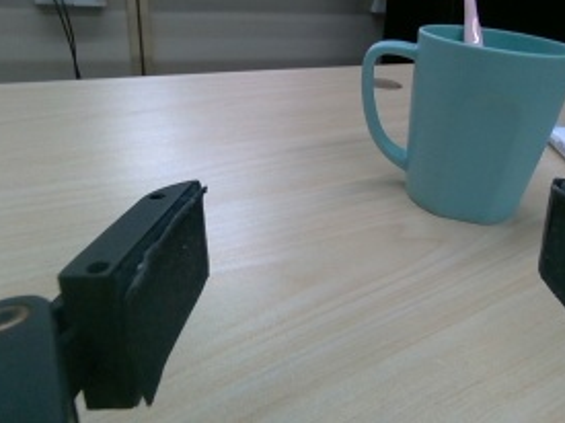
Prompt: Where along the depth axis is the cup at pixel x=490, y=89, counting from the camera in m? Digits only.
Response: 0.219

Prompt: check: width of the cup at pixel x=490, y=89 < 0.2 m?
Response: Yes

